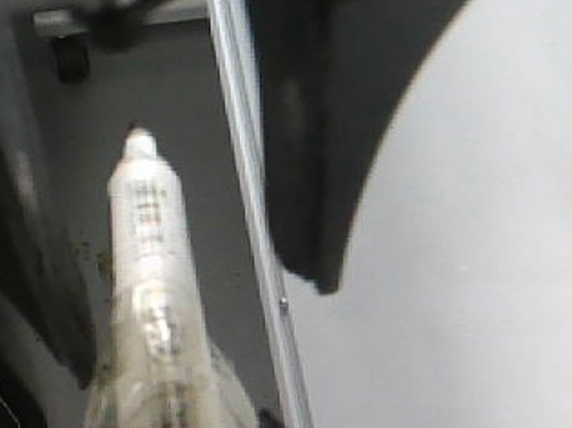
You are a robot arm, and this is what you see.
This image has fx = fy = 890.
Measured from the camera, the closer of point [445, 278] and point [84, 118] is point [445, 278].
Measured from the camera, point [543, 15] is 13.3 inches away.
Point [108, 77] sits 50.3 inches from the camera.
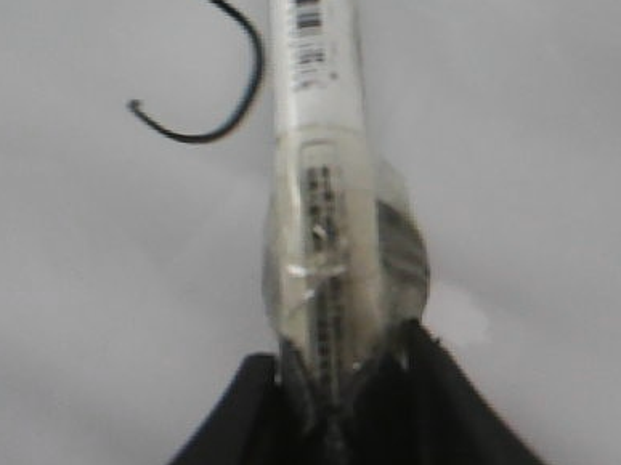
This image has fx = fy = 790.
Measured from the camera, the closer of point [52, 207] and point [584, 268] is point [584, 268].
Measured from the camera, point [276, 372] is 4.4 inches away.
Point [560, 416] sits 7.9 inches from the camera.
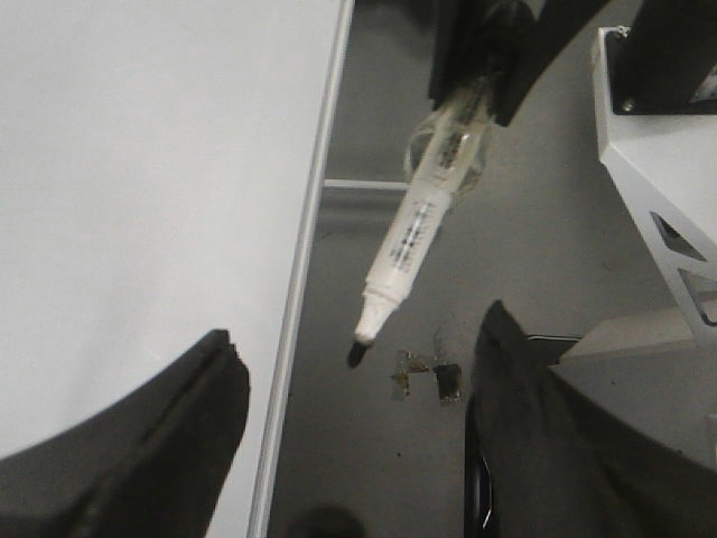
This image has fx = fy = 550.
Measured from the camera, the closer of point [371, 211] and point [156, 405] is point [156, 405].
Measured from the camera, point [71, 68] is 13.2 inches away.
Point [212, 354] sits 4.1 inches from the camera.
